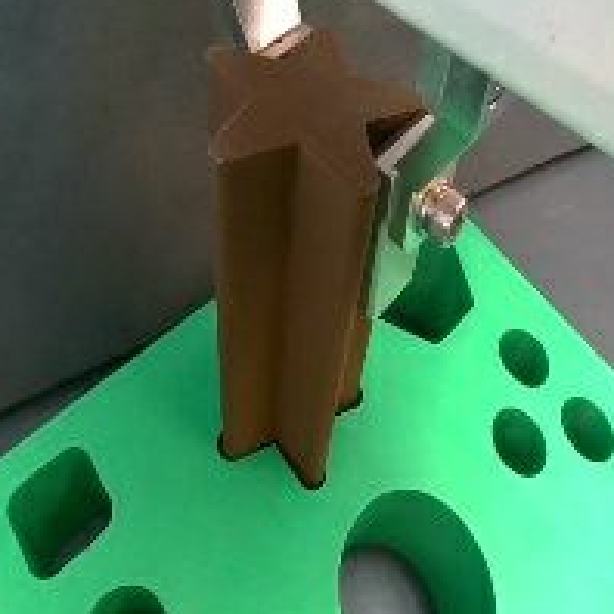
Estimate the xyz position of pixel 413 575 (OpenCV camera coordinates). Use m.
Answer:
(0.046, 0.086, 0.204)

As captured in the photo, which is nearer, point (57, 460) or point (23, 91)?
point (57, 460)

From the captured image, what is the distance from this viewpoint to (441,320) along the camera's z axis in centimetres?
24.4

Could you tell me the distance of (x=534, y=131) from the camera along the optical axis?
0.33 m

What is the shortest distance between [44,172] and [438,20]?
0.19 meters

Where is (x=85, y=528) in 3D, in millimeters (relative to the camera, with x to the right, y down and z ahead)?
(-91, 68, 194)

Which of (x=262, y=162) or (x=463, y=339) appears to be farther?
(x=463, y=339)

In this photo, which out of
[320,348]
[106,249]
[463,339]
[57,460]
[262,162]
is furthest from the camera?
[106,249]

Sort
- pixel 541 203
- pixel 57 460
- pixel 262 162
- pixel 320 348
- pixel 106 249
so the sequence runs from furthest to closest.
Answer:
pixel 541 203 > pixel 106 249 > pixel 57 460 > pixel 320 348 > pixel 262 162

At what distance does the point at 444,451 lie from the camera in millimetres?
174

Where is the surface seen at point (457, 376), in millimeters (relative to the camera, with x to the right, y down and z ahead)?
(59, 21, 190)

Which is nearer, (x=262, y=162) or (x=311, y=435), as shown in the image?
(x=262, y=162)

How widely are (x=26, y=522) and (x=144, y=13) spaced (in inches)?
6.48

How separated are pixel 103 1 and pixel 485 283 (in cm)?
19.0

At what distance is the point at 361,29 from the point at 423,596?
8.45 inches

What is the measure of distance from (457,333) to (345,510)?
0.08 m

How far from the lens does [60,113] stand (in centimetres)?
20.7

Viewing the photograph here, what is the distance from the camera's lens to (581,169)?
357 mm

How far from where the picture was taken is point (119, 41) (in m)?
0.21

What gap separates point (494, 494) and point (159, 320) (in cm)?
15.9

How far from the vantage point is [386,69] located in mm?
277

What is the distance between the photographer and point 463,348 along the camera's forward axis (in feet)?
0.65

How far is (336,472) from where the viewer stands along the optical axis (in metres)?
0.17
